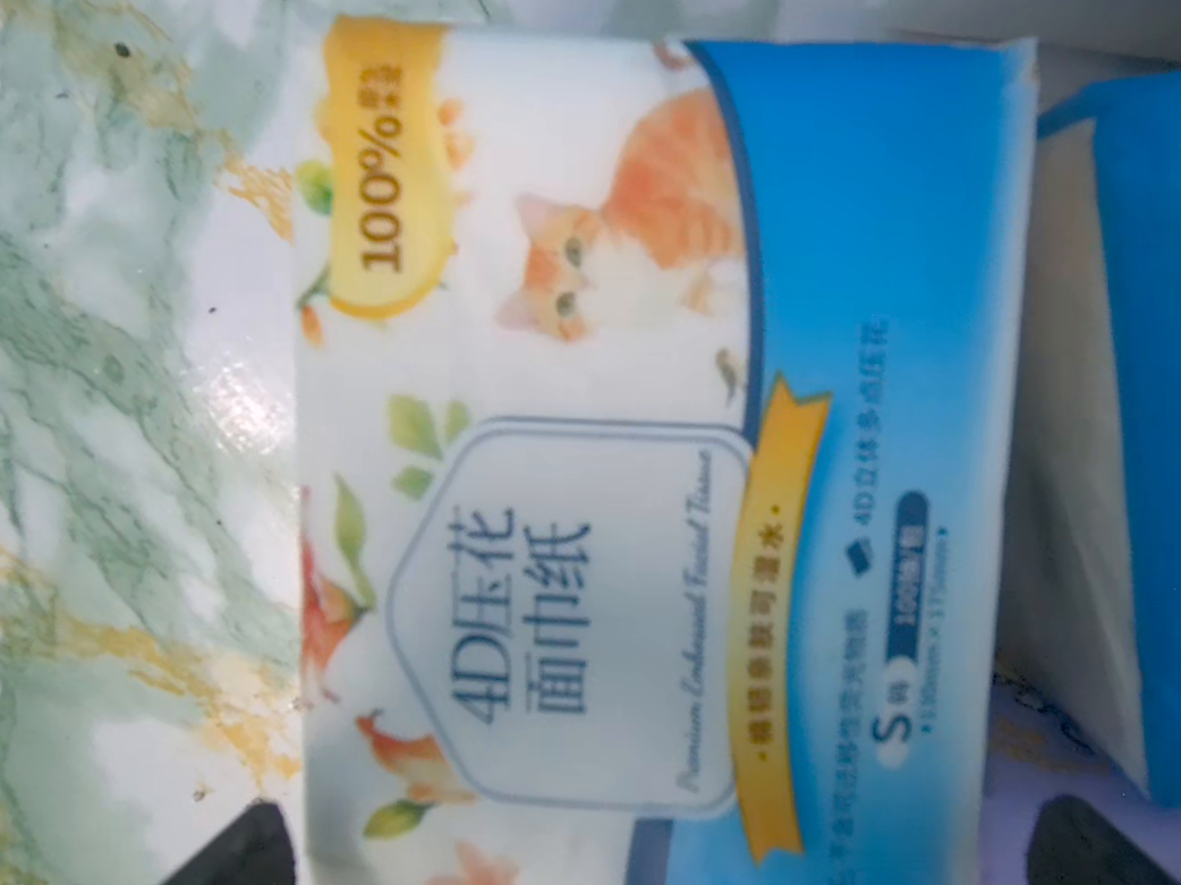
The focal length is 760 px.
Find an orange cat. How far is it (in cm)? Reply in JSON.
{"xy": [671, 195], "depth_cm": 8.5}
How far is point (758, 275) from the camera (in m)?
0.09
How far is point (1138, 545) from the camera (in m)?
0.09
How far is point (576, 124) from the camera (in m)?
0.09
